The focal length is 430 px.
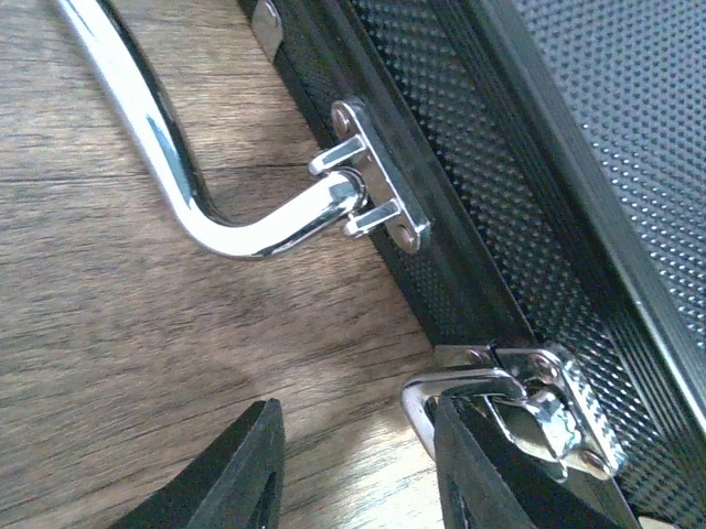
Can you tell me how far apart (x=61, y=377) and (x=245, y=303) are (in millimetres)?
39

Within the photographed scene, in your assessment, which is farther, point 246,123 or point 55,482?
point 246,123

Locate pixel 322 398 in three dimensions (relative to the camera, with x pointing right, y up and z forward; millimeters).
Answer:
(-8, -31, 104)

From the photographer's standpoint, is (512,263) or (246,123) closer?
(512,263)

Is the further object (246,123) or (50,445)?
(246,123)

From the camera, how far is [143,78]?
0.301ft

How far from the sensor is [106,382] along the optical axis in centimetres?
8.8

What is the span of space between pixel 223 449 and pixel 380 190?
0.183 ft

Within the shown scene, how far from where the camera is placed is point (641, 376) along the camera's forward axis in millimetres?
66

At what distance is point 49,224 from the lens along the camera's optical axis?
3.50 inches

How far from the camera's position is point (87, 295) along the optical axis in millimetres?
89

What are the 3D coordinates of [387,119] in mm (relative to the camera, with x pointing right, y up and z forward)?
(6, 29, 83)

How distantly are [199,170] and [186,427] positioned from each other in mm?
56

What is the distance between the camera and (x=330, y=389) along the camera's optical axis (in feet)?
0.345

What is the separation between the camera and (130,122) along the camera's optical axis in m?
0.092

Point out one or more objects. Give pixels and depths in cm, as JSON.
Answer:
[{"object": "tabletop", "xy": [134, 332], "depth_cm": 9.1}, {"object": "silver latch", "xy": [535, 413], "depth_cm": 7.8}, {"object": "chrome handle", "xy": [167, 144], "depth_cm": 9.2}, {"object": "briefcase", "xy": [574, 165], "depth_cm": 6.2}]

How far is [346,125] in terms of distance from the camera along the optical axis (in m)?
0.088

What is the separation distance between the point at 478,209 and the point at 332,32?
0.046 meters
